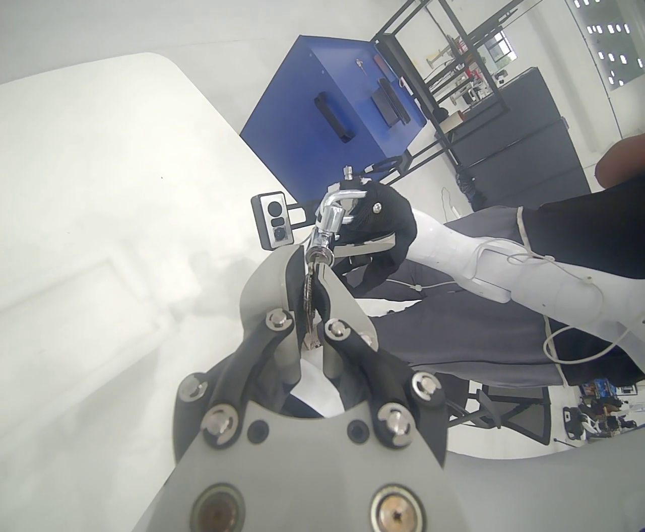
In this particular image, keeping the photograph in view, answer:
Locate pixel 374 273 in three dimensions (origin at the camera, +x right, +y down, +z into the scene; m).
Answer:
(0.065, 0.007, 0.258)

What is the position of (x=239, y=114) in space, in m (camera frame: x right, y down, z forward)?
(-0.450, -0.927, 1.437)

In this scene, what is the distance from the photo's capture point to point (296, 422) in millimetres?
63

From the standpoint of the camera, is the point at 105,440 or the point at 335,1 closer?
the point at 105,440

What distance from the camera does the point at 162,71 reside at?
49.2cm

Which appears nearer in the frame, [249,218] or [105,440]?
[105,440]

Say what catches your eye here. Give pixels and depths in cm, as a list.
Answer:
- key (307, 296): 12.0 cm
- chrome lock (328, 218): 15.4 cm

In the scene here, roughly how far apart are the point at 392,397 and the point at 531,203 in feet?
15.818

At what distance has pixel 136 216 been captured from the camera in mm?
390

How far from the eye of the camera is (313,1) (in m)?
2.631

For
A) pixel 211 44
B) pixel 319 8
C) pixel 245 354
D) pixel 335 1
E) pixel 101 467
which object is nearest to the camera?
pixel 245 354

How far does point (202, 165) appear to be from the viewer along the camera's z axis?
0.495 metres

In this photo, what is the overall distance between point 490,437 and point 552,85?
5.433 metres

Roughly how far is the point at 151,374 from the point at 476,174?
477.1cm

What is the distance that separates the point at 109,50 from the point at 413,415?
1769 millimetres

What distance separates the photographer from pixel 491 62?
385.9cm

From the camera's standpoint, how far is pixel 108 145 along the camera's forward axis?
1.278ft

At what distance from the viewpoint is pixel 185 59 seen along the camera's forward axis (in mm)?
1299
